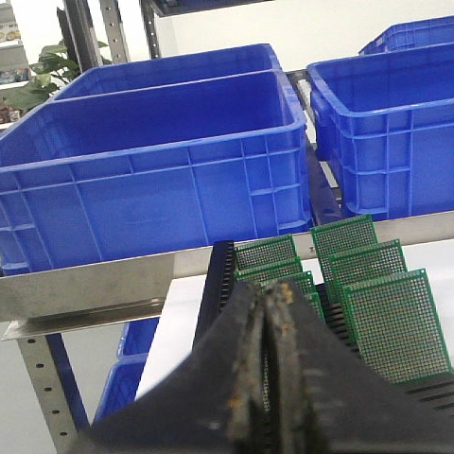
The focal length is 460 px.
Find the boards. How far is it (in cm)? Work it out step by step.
Location: (394, 321)
Opposite edges: (380, 276), (408, 380)
Size in pixels = √((408 − 380)² + (380 − 276)²) = 108 px
Real size ≈ 7.5 cm
Distance from the camera = focal length × real size ÷ size in pixels = 460 × 7.5 ÷ 108 = 31.9 cm
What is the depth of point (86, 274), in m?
0.606
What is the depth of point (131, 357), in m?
1.011
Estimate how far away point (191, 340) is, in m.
0.469
